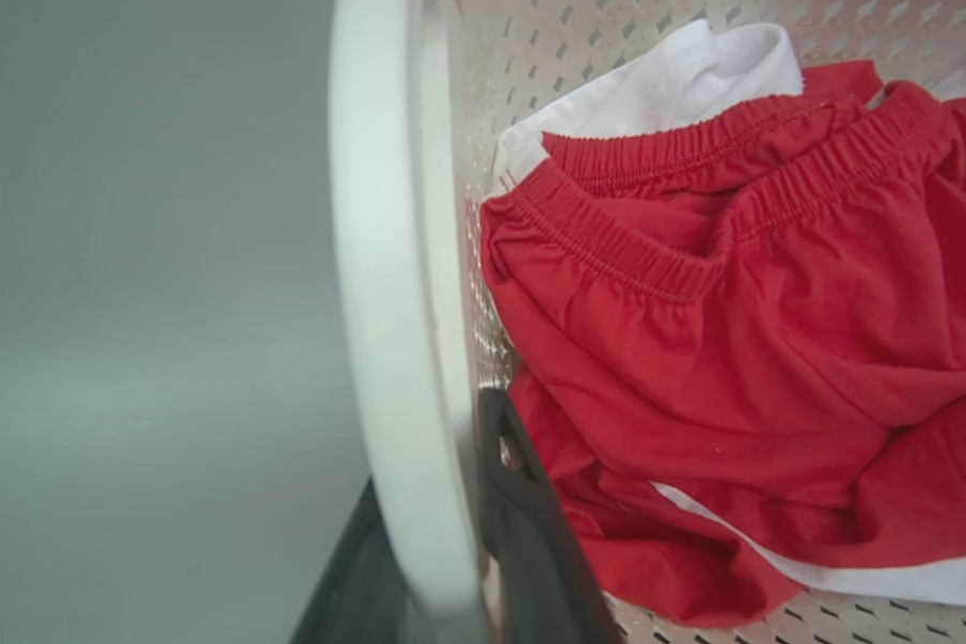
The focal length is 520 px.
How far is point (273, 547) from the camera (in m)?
0.367
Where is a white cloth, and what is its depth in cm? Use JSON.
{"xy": [702, 72], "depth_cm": 18.3}
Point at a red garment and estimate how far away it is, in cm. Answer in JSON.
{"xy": [802, 280], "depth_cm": 17.1}
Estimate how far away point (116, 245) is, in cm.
35.1
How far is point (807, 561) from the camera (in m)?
0.186
